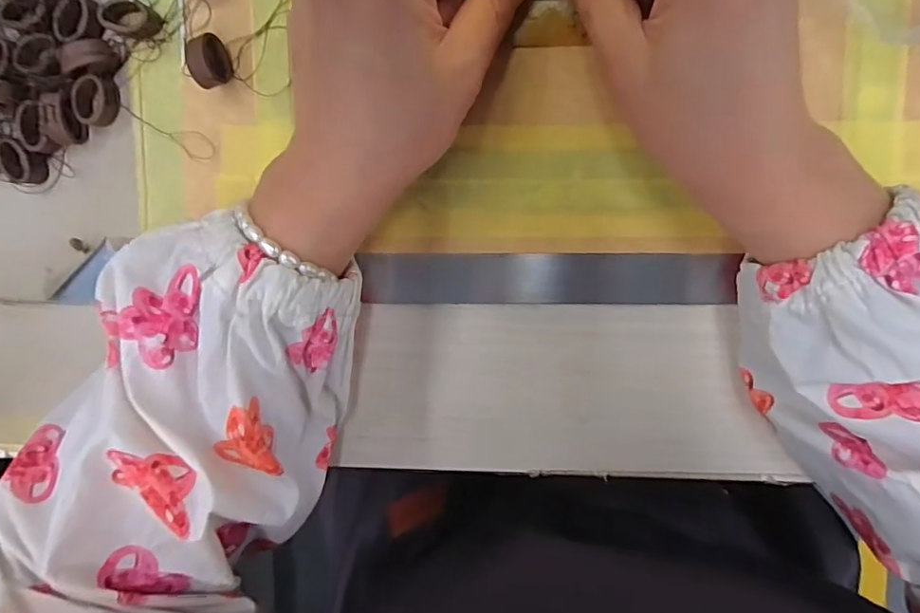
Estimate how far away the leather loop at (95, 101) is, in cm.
22.8
